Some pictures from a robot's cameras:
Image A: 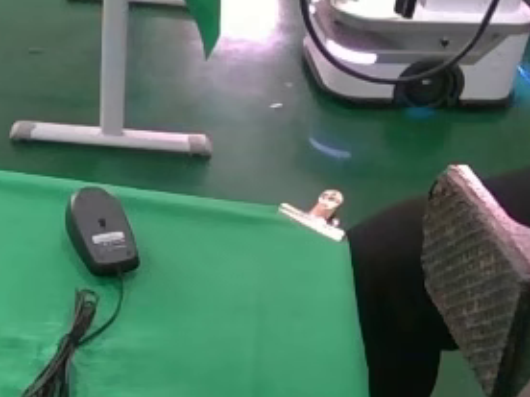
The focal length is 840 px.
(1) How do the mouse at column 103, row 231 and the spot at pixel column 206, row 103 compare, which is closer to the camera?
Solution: The mouse at column 103, row 231
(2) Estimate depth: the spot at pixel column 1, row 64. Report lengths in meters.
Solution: 2.91 m
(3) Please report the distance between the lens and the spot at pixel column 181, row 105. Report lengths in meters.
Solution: 2.72 m
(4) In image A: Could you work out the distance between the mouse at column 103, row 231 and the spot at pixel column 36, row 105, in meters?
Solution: 2.07 m
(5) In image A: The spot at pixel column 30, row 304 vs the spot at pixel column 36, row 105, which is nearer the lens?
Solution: The spot at pixel column 30, row 304
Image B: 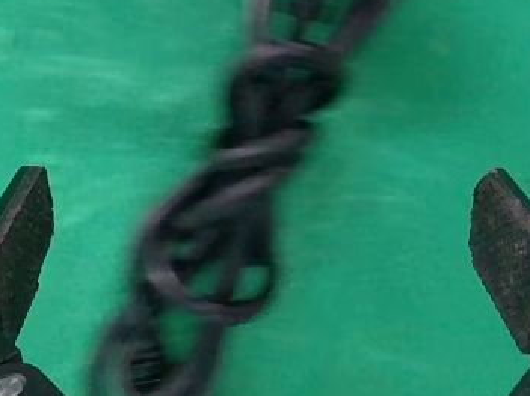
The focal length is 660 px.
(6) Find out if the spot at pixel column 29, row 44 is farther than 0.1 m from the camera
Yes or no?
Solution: Yes
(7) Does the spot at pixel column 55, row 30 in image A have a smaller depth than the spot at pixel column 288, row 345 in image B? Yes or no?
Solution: No
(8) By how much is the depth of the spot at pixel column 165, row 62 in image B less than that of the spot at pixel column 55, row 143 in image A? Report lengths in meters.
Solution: 2.24 m
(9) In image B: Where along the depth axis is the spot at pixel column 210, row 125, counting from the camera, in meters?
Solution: 0.21 m
